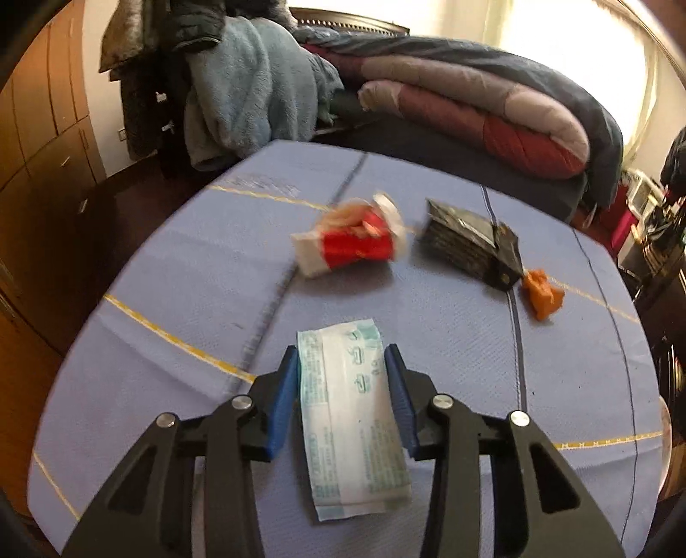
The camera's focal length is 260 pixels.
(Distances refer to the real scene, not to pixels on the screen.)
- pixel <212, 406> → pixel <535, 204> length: 536 mm
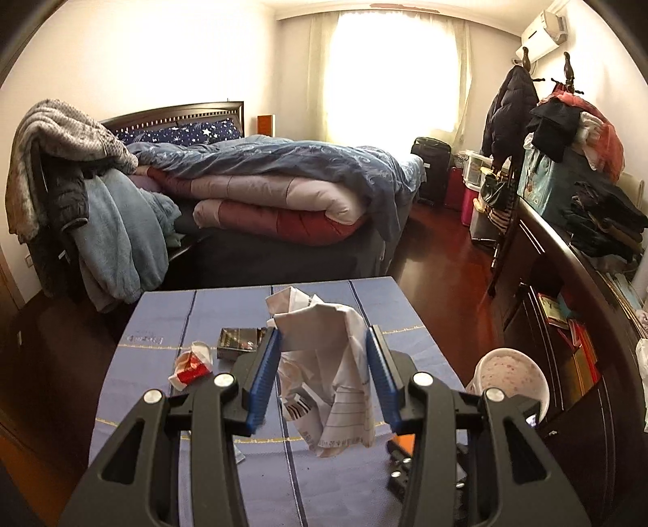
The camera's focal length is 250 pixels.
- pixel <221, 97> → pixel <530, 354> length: 3253 mm
